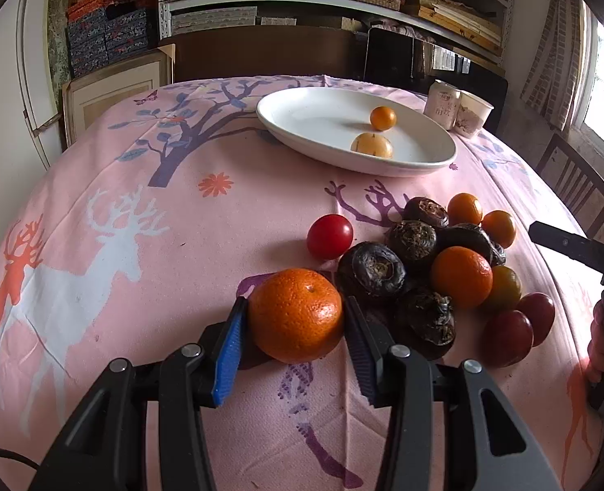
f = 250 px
Operator: Need depth of point (474, 295) from the camera. Round it.
Robot: 5 inches
Operator: How far apart, point to point, are point (153, 434) and point (458, 120)? Round it.
Robot: 23 inches
Operator: Is point (350, 112) nearer to the camera than point (361, 366), or the other way round?
Robot: Point (361, 366)
Operator: distance from camera to point (172, 347)? Round it.
Robot: 5 inches
